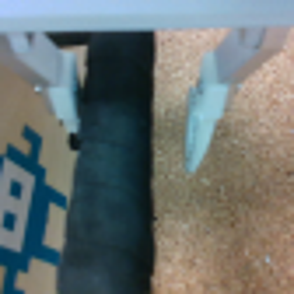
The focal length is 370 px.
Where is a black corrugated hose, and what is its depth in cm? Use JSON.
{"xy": [110, 246], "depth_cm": 11.2}
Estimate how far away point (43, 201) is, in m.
0.206
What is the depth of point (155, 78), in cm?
34.2
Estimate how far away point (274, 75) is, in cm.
30.1
